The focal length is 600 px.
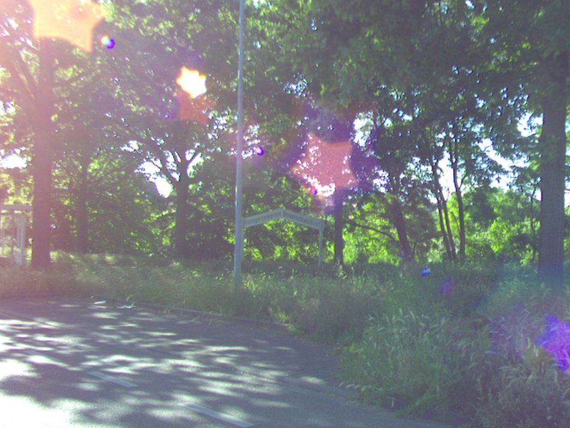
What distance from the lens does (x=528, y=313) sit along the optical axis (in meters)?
6.39

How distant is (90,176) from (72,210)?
231 cm

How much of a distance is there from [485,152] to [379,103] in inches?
441

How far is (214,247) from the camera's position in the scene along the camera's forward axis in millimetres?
31121

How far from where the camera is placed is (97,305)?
1414 cm

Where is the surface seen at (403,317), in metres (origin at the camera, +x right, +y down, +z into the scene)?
(1.35, 1.15, 6.70)

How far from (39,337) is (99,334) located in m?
0.85

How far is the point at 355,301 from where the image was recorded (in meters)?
8.99

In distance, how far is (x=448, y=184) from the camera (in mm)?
24300

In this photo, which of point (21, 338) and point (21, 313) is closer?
point (21, 338)

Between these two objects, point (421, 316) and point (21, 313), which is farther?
point (21, 313)

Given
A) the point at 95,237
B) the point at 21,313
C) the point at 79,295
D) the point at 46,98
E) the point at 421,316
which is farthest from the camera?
the point at 95,237

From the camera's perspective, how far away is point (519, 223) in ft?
77.2

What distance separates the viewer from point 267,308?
10.4m

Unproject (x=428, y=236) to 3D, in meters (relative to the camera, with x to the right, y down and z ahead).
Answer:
(6.82, 1.00, 27.62)

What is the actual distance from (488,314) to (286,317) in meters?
3.72

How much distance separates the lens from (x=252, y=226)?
85.8 feet

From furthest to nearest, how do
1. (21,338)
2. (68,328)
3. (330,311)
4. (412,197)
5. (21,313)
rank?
(412,197) → (21,313) → (68,328) → (21,338) → (330,311)

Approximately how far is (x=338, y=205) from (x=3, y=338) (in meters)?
15.7

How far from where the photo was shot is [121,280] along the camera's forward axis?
15.5 m

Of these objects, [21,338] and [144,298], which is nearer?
[21,338]

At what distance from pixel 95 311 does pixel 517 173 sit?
607 inches

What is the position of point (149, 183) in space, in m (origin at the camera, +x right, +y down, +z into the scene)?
(-7.87, -1.72, 37.10)
